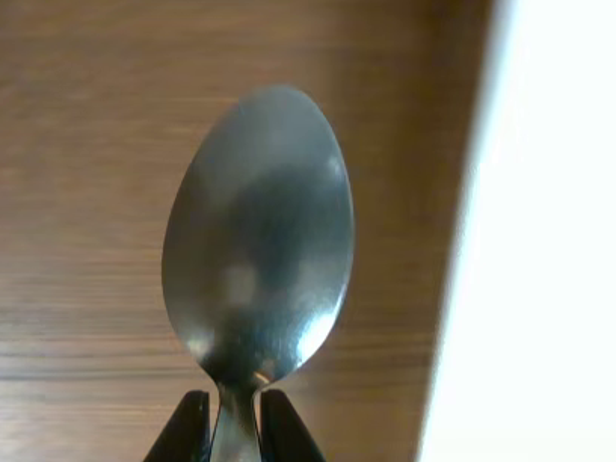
In camera coordinates, the point at (59,240) has a depth of 18 centimeters.
In camera coordinates, the point at (568,172) has a depth of 21 centimeters.
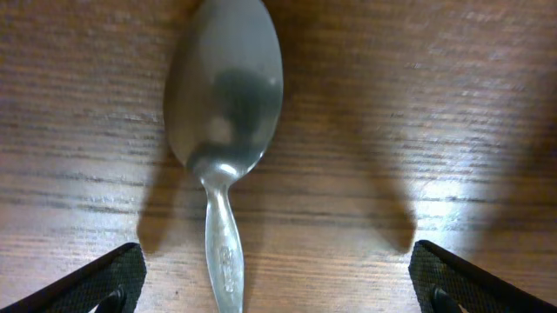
In camera coordinates, the point at (105,192) has a depth of 9 centimeters.
In camera coordinates, the point at (388,145) has a depth of 8 centimeters.
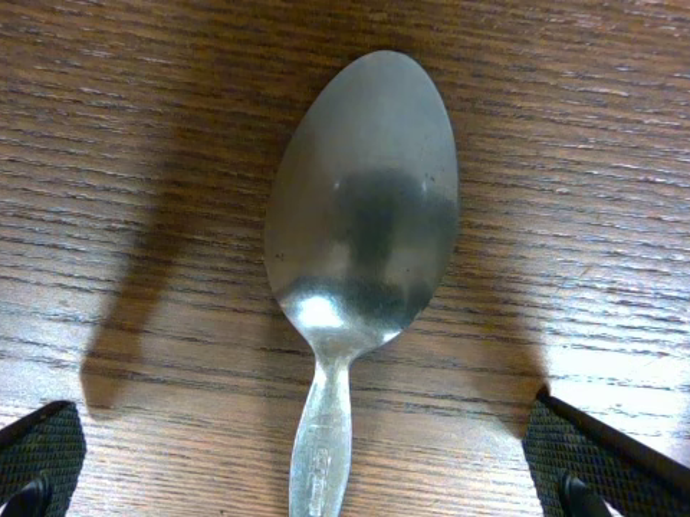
In camera coordinates, the point at (6,85) has a depth of 7 centimeters.
In camera coordinates, the point at (128,474) has a depth of 10 centimeters.
